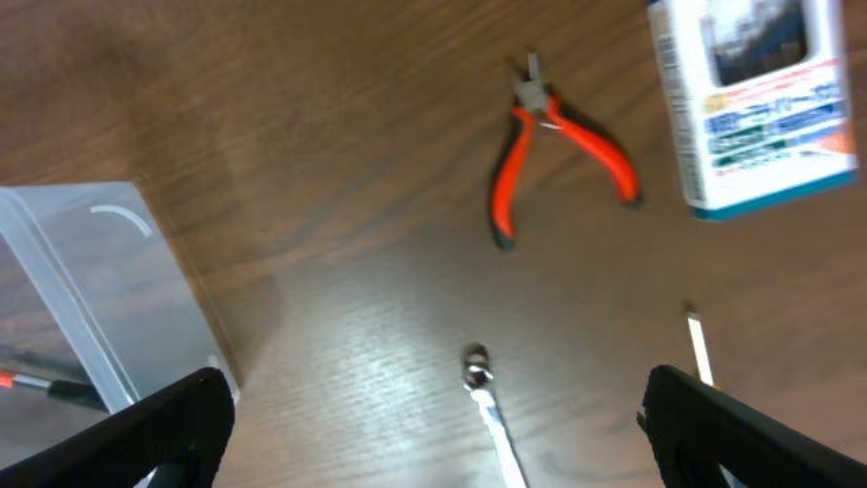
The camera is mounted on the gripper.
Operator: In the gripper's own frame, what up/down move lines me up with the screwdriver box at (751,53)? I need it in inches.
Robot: The up/down offset of the screwdriver box at (751,53) from the tool axis, in gripper coordinates, is 2.6 in up.
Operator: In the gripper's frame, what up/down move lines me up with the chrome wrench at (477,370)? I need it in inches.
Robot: The gripper's vertical error to the chrome wrench at (477,370), expressed in its own frame, is 5.0 in down.
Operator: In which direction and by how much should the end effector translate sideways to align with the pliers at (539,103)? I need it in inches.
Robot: Should be 2.4 in right.
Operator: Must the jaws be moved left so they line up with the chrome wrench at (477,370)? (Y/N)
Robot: N.
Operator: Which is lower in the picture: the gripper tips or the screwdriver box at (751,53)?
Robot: In the picture, the gripper tips appear lower than the screwdriver box at (751,53).
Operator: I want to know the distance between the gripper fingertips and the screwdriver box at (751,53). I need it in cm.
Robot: The fingertips are 24.6 cm from the screwdriver box at (751,53).
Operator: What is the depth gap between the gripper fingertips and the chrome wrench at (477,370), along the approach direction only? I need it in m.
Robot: 0.158 m forward.
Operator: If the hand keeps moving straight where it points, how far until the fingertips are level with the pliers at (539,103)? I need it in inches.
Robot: The pliers at (539,103): 7.1 in.
